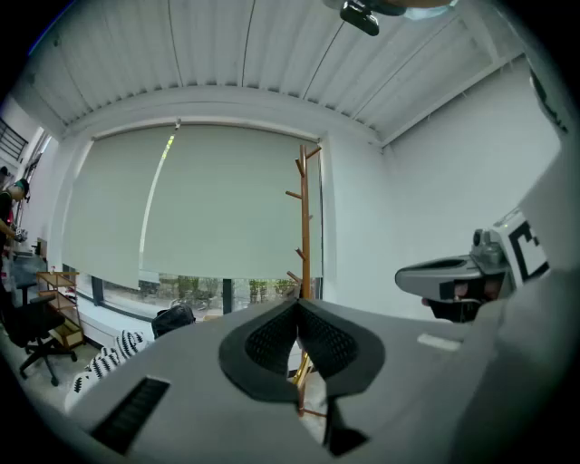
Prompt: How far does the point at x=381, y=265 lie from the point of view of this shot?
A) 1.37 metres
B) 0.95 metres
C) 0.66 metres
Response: A)

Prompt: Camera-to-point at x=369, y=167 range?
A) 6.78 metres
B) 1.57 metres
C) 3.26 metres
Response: B)

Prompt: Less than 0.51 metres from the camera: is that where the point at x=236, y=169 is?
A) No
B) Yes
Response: A)

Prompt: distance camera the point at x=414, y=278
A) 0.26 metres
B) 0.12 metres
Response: B)

